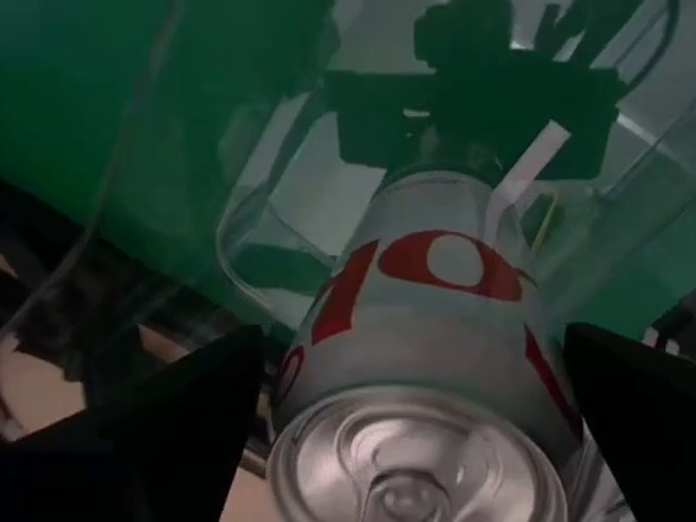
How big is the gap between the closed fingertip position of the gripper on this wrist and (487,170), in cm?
11.0

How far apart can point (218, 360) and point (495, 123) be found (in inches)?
5.81

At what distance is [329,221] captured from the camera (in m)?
0.213

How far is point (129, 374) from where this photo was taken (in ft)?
0.786

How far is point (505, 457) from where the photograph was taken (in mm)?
75

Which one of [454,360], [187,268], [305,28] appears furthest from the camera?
[187,268]

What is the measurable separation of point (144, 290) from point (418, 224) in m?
0.171

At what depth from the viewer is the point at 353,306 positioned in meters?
0.093

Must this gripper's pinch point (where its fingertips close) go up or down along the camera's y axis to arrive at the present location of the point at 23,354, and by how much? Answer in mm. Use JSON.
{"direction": "down", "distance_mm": 30}

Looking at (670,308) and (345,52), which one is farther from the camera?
(670,308)

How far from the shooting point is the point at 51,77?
205 mm

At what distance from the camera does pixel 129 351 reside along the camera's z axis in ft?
0.786

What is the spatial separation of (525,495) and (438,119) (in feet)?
0.480

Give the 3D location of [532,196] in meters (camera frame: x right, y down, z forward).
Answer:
(0.078, -0.027, 0.194)

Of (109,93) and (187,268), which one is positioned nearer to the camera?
(109,93)

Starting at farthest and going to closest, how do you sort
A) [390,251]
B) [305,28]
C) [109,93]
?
[109,93]
[305,28]
[390,251]

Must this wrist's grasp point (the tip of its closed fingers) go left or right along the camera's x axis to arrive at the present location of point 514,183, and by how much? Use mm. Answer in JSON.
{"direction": "right", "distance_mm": 55}

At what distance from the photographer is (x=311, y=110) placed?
0.638 feet

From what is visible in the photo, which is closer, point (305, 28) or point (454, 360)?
point (454, 360)

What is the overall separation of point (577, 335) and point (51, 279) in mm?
232

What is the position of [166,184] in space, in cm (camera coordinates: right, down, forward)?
(-8.3, -3.5, 21.9)

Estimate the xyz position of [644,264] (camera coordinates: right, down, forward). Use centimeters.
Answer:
(13.0, 0.2, 19.9)

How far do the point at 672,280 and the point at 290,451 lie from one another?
0.196 metres

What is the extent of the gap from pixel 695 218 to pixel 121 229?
0.847 ft

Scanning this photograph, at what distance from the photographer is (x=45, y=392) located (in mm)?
281

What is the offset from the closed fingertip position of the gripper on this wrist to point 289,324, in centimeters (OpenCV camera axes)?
(-4.4, 1.2, 13.3)

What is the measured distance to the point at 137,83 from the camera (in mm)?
201
